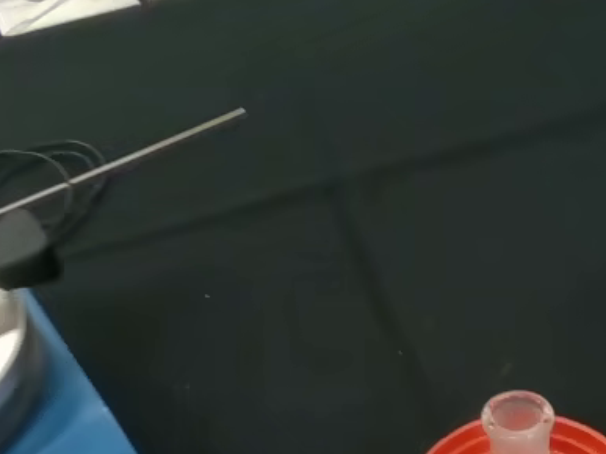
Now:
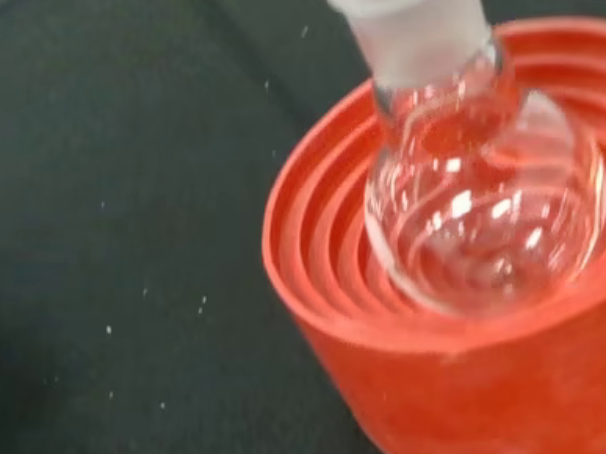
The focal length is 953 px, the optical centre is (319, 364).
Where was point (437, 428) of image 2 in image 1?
out of view
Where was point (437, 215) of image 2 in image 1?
out of view
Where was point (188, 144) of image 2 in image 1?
[343, 375]
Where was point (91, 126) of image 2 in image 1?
[279, 336]
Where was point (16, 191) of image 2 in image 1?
[224, 368]
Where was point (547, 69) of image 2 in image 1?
[570, 448]
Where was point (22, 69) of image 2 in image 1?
[233, 271]
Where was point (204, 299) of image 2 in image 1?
out of view
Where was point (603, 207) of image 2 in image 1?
out of view
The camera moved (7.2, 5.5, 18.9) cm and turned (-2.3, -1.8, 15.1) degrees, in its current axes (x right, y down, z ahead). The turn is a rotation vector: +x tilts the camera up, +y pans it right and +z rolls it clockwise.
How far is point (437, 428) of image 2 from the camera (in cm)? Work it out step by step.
Match in image 1: out of view, so can't triangulate
Estimated depth ≈ 19.0 cm
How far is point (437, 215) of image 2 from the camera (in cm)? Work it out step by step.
Match in image 1: out of view, so can't triangulate
Estimated depth ≈ 18.9 cm
